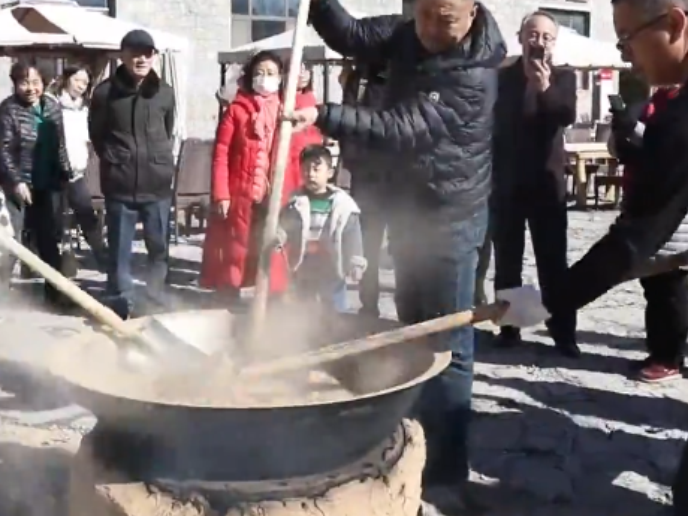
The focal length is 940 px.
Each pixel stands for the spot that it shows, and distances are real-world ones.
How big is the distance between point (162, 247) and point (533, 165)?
2.59 metres

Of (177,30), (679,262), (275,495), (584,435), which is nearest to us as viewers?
(275,495)

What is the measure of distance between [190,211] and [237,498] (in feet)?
25.7

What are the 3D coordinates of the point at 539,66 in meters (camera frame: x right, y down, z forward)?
(1.13, -1.12, 5.56)

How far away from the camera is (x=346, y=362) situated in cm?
315

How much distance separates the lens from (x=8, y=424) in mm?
4592

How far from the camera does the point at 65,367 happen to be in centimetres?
262

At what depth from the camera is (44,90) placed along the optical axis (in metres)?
7.07

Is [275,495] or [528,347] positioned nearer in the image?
[275,495]

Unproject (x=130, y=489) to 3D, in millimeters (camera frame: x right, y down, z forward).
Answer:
(-555, 601, 2427)

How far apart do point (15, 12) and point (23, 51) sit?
68.9 inches

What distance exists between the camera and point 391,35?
384 centimetres

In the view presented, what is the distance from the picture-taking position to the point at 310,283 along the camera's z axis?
6.13m

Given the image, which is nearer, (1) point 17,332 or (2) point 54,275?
(2) point 54,275

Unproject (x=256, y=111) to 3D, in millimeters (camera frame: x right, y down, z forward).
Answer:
(-572, -956, 6037)

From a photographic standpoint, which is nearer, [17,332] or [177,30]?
[17,332]

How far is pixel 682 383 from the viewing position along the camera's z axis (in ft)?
18.4

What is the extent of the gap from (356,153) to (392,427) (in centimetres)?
175

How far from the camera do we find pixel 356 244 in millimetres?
6234

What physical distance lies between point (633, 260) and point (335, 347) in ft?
2.81

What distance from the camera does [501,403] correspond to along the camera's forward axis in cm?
520

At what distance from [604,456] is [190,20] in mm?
17100

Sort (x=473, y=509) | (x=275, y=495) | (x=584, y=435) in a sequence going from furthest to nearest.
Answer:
1. (x=584, y=435)
2. (x=473, y=509)
3. (x=275, y=495)
